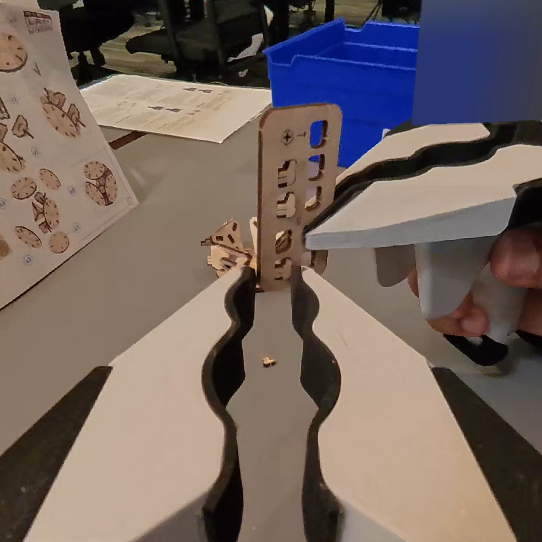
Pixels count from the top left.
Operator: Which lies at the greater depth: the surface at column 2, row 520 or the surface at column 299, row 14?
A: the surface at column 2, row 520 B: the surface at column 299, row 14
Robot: B
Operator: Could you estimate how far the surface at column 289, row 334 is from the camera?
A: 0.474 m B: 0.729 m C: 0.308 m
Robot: C
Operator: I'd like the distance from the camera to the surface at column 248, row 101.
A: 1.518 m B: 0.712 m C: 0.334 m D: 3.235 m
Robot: B
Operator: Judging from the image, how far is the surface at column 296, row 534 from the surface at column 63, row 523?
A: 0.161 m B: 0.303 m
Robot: A
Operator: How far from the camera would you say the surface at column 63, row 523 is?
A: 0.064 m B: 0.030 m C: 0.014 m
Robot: A
